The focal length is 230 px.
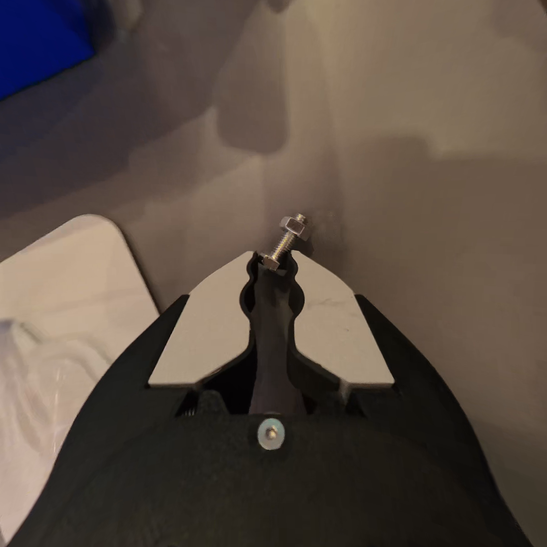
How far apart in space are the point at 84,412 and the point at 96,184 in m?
0.170

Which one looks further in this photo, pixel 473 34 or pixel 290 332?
pixel 473 34

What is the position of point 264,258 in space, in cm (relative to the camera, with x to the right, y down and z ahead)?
(-0.5, -0.9, 13.1)

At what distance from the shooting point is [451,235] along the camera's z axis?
137mm

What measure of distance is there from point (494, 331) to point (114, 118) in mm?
285

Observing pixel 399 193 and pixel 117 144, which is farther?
pixel 117 144

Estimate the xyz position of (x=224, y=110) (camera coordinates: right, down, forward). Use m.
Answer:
(-0.033, -0.112, 0.158)

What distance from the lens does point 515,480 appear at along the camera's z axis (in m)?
0.126

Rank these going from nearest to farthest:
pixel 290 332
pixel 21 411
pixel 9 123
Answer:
pixel 290 332 < pixel 21 411 < pixel 9 123

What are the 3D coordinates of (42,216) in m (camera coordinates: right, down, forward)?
(-0.172, -0.042, 0.172)

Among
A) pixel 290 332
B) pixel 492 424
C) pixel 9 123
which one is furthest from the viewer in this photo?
pixel 9 123

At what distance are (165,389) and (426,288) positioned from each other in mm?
143

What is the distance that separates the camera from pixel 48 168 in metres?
0.173

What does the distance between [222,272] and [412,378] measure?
81 millimetres

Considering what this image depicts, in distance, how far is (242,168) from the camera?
15.5cm

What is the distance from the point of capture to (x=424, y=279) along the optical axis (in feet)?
0.451

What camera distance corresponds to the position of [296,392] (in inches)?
5.64

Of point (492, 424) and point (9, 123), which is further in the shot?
point (9, 123)

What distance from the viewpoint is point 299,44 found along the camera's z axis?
0.504 feet

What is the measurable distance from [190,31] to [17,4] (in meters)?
0.095

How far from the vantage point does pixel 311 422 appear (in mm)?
51

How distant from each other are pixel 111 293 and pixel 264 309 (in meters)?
0.106

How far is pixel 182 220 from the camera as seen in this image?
15.8cm
